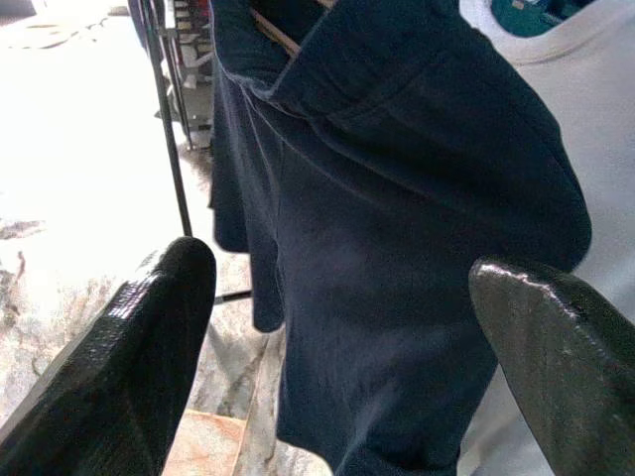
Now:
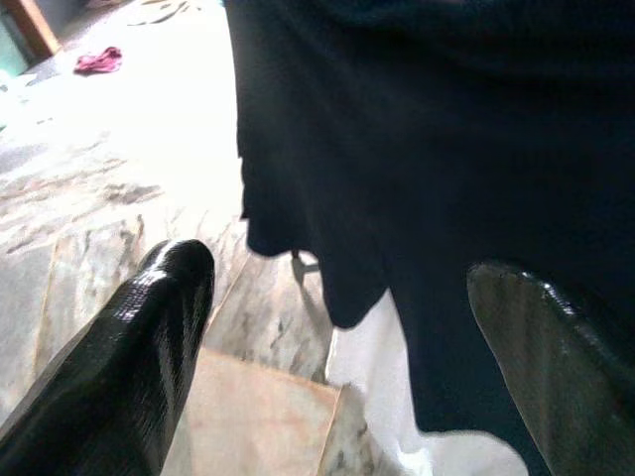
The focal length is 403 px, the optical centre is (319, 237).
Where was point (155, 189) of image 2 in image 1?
[40, 224]
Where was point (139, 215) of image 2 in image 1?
[19, 252]
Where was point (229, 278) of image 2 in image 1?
hidden
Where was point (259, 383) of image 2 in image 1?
hidden
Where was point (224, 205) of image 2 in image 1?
[122, 240]
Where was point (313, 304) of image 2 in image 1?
[217, 337]
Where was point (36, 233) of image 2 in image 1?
out of view
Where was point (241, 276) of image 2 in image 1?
hidden
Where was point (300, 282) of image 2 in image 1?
hidden
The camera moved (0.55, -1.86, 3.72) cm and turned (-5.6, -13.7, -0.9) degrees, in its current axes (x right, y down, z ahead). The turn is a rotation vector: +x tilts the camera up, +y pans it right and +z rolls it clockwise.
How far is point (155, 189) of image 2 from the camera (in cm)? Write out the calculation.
Same point in image 1: (40, 224)
Lens distortion: small
Corrected for the turn = (40, 224) rotated by (5.6, 13.7, 0.9) degrees = (163, 185)
Shift in x = 163 - 155 = 8 px, too small to triangulate
Depth by eye ≈ 111.0 cm
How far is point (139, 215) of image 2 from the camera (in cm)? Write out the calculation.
Same point in image 1: (19, 252)
Lens distortion: small
Corrected for the turn = (19, 252) rotated by (5.6, 13.7, 0.9) degrees = (148, 210)
Shift in x = 148 - 139 = 9 px, too small to triangulate
Depth by eye ≈ 105.1 cm
